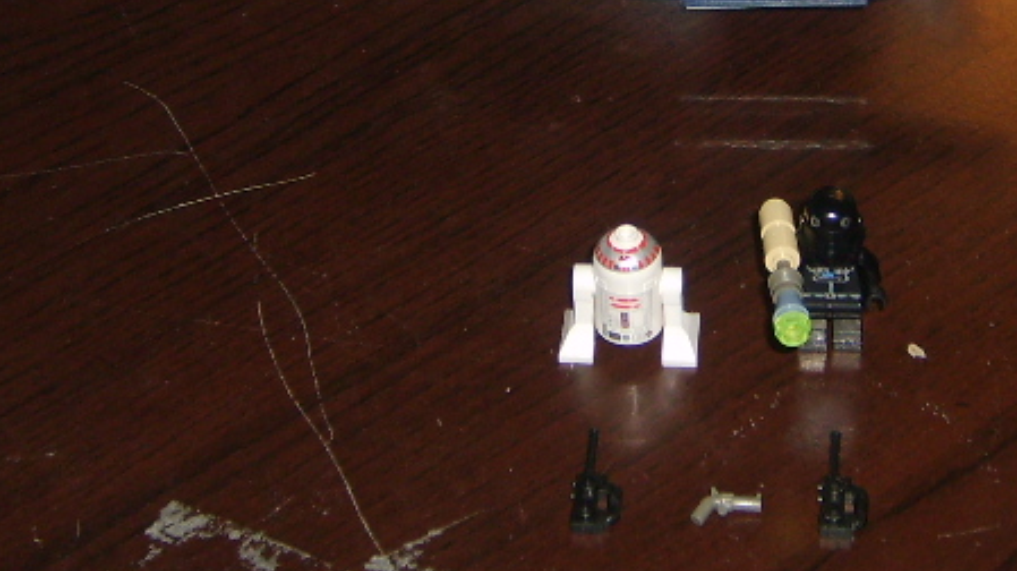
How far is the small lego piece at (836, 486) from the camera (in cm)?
51.7
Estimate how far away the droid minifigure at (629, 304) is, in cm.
54.4
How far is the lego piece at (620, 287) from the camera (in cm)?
54.4
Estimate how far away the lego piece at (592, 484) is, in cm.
51.9
